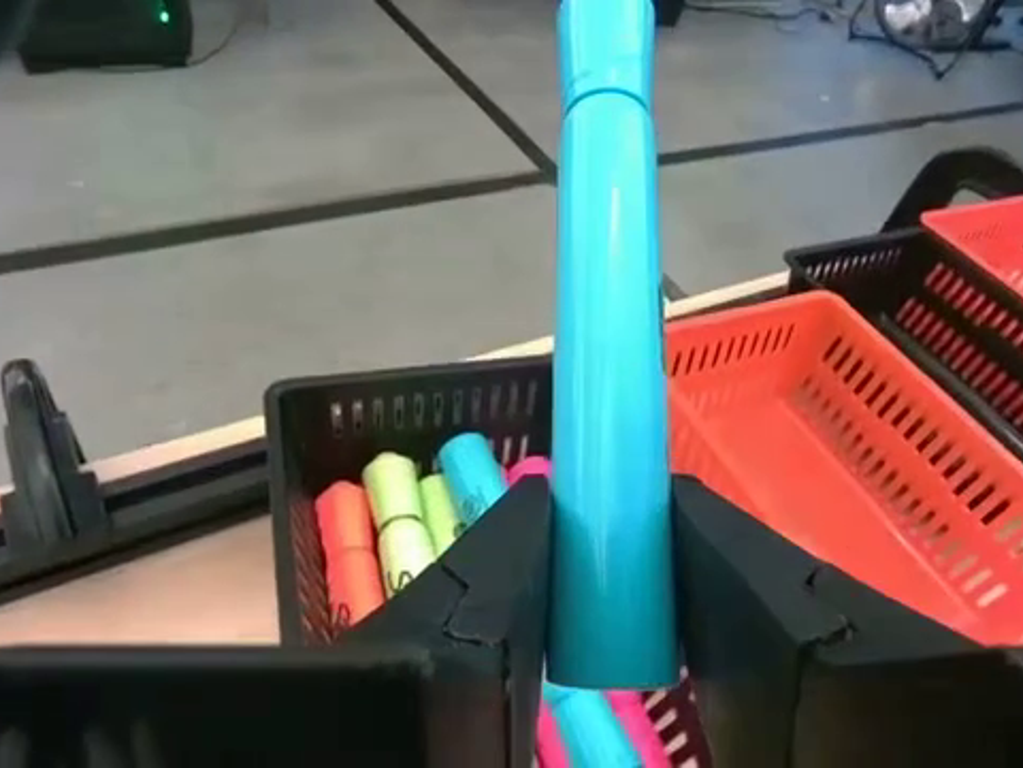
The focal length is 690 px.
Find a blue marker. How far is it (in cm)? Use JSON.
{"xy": [612, 619], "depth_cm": 9.1}
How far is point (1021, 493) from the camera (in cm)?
24.8
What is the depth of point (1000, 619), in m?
0.251
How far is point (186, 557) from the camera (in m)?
0.228
